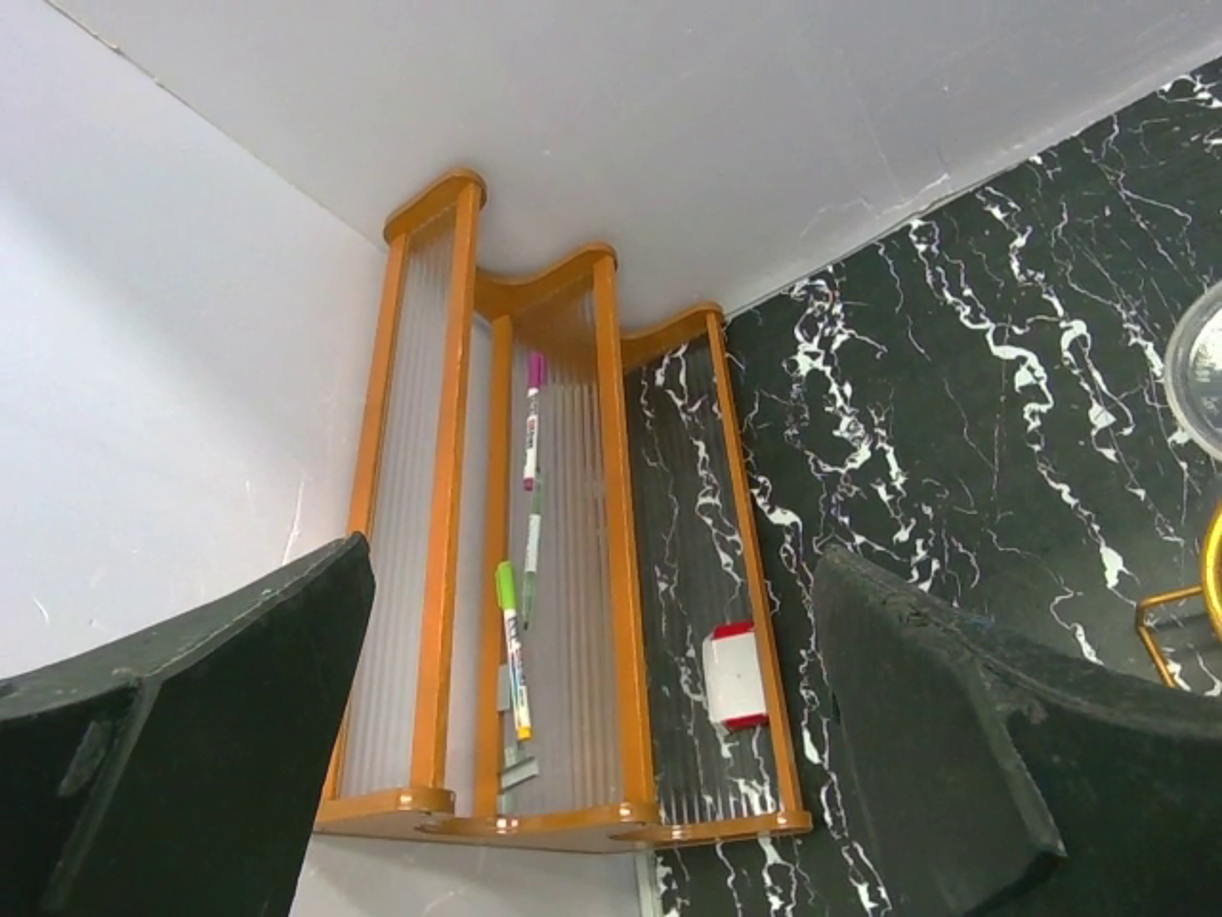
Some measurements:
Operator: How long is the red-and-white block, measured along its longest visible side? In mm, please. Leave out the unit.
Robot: 81
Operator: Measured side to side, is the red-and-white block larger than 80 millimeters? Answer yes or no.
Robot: No
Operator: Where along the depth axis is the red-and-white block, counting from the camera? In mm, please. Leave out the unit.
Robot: 598
